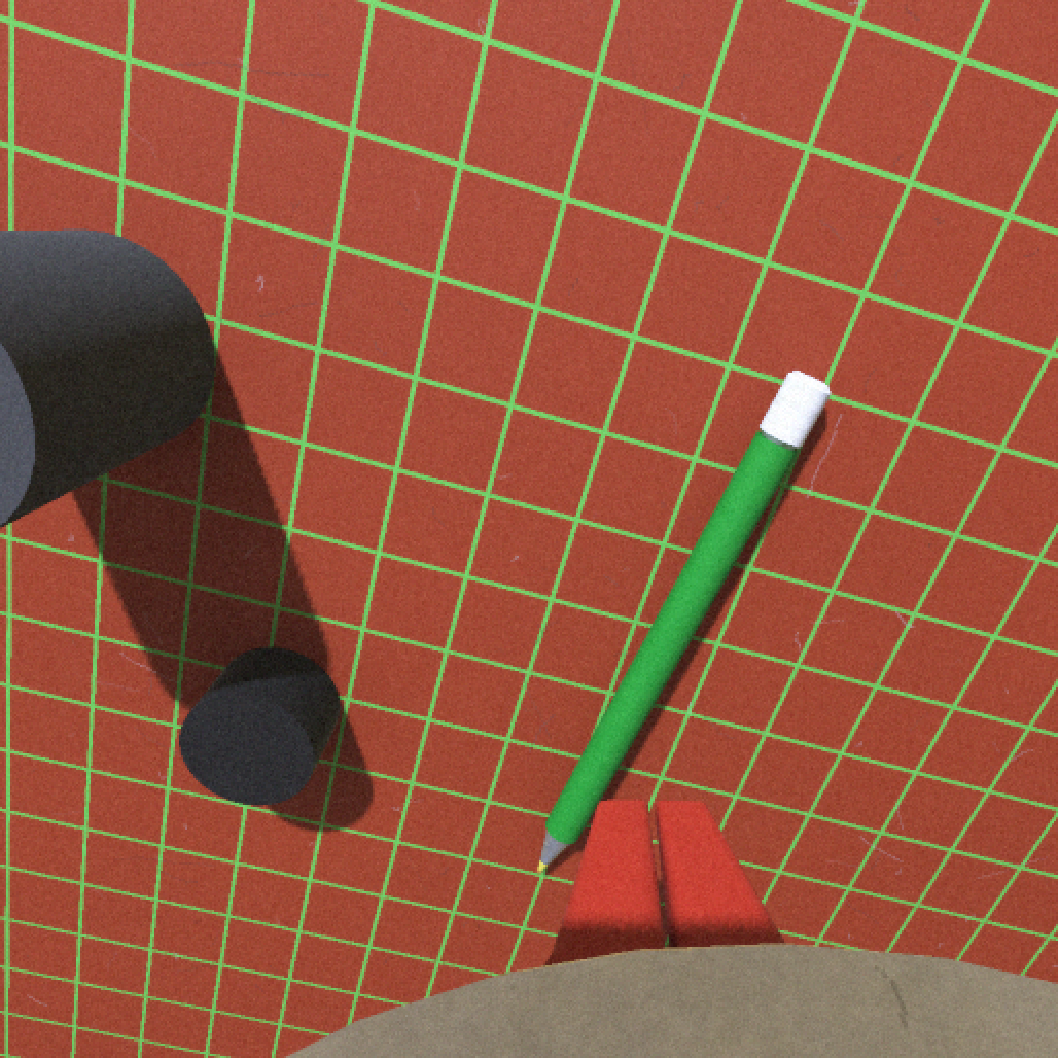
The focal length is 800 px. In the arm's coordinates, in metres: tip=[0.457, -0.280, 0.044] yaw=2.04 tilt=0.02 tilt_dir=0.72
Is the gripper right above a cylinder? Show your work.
Cylinder: pixel (83, 363)
Going straight down, the gripper lands at: (630, 637)
Error right in the image ≈ -0.073 m
Error up in the image ≈ 0.058 m
Image right, in the arm's axes = (cos(yaw), sin(yaw)) = (cos(2.04), sin(2.04)) = (-0.452, 0.892)
Image up, in the arm's axes = (-sin(yaw), cos(yaw)) = (-0.892, -0.452)
Move = error right × image right + error up × image up = -0.073 × (-0.452, 0.892) + 0.058 × (-0.892, -0.452) = (-0.019, -0.091) m
Goal = tip + move = (0.457, -0.280) + (-0.019, -0.091) = (0.438, -0.371) m
Distance to move = √((-0.019)² + (-0.091)²) = 0.093 m
Lined up (within 0.02 m)? 0.093 ≥ 0.02, so no
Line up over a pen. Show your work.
Pen: pixel (686, 604)
Going straight down, the gripper lands at: (630, 637)
Error right in the image ≈ 0.009 m
Error up in the image ≈ 0.011 m
Image right, in the arm's axes = (cos(yaw), sin(yaw)) = (cos(2.04), sin(2.04)) = (-0.452, 0.892)
Image up, in the arm's axes = (-sin(yaw), cos(yaw)) = (-0.892, -0.452)
Move = error right × image right + error up × image up = 0.009 × (-0.452, 0.892) + 0.011 × (-0.892, -0.452) = (-0.014, 0.003) m
Goal = tip + move = (0.457, -0.280) + (-0.014, 0.003) = (0.443, -0.277) m
Distance to move = √((-0.014)² + 0.003²) = 0.014 m
Already lined up (within 0.02 m)? 0.014 < 0.02, so yes
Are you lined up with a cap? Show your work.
Cap: pixel (260, 727)
Going straight down, the gripper lands at: (630, 637)
Error right in the image ≈ -0.068 m
Error up in the image ≈ -0.009 m
Image right, in the arm's axes = (cos(yaw), sin(yaw)) = (cos(2.04), sin(2.04)) = (-0.452, 0.892)
Image up, in the arm's axes = (-sin(yaw), cos(yaw)) = (-0.892, -0.452)
Move = error right × image right + error up × image up = -0.068 × (-0.452, 0.892) + (-0.009) × (-0.892, -0.452) = (0.039, -0.057) m
Goal = tip + move = (0.457, -0.280) + (0.039, -0.057) = (0.496, -0.337) m
Distance to move = √(0.039² + (-0.057)²) = 0.069 m
Lined up (within 0.02 m)? 0.069 ≥ 0.02, so no
